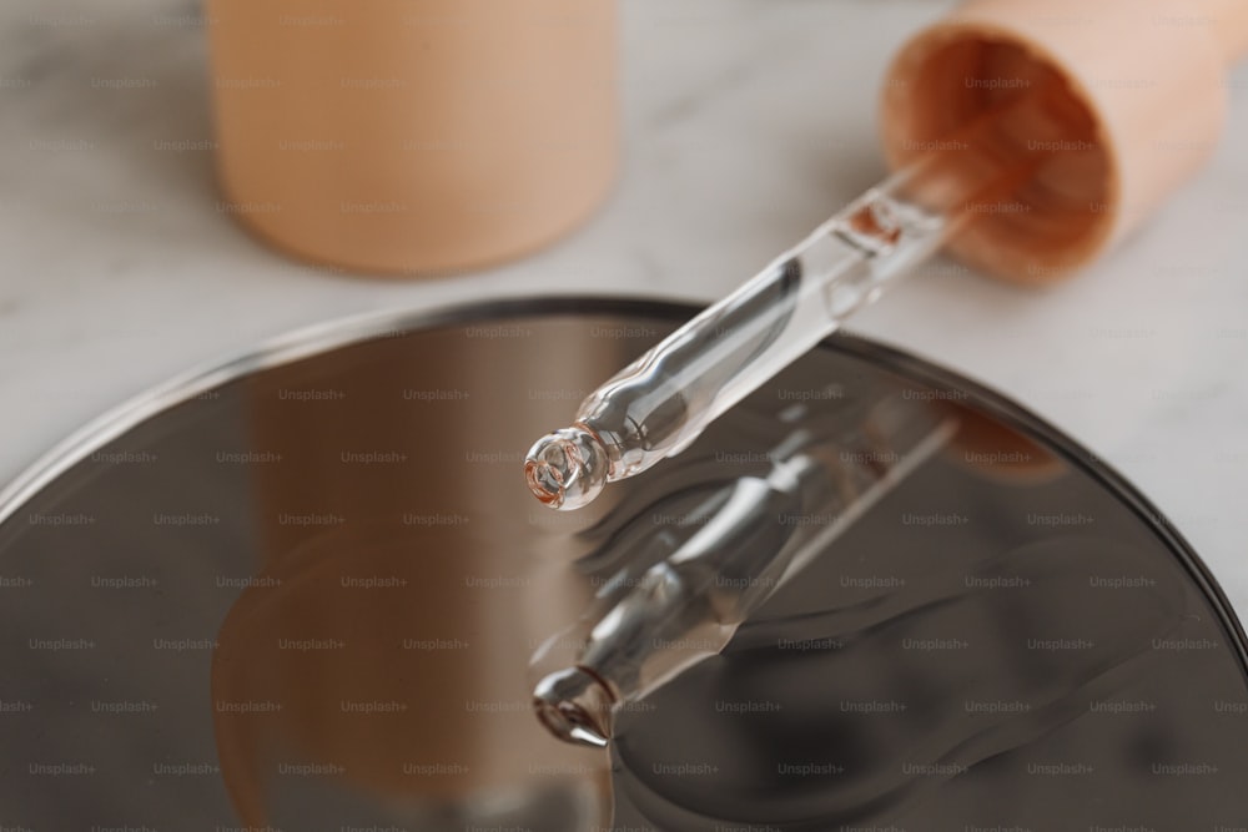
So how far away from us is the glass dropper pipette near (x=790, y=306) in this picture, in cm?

19.3 cm

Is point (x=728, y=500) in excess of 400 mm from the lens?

no

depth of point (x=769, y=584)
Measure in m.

0.184 m

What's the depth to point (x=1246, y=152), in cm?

23.5 cm

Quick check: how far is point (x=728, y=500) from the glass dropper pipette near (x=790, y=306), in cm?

1.6 cm

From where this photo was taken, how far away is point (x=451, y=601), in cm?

18.2 cm

